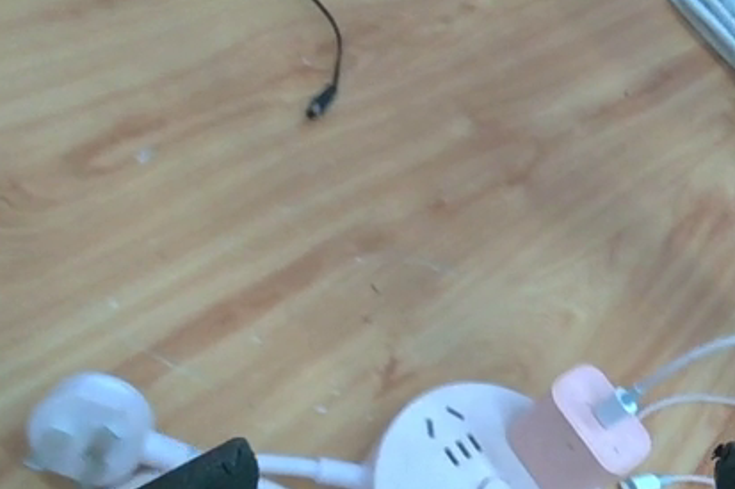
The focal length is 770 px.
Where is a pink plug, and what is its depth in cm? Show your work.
Position in the image: (579, 454)
Endpoints: (546, 394), (610, 483)
Size in pixels = √((610 - 546)² + (483 - 394)²) = 110 px
True size ≈ 4.0 cm
Depth = focal length · true size / size in pixels = 770 · 4.0 / 110 = 28.0 cm
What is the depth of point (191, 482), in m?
0.12
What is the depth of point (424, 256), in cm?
38.6
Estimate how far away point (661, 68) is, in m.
0.57
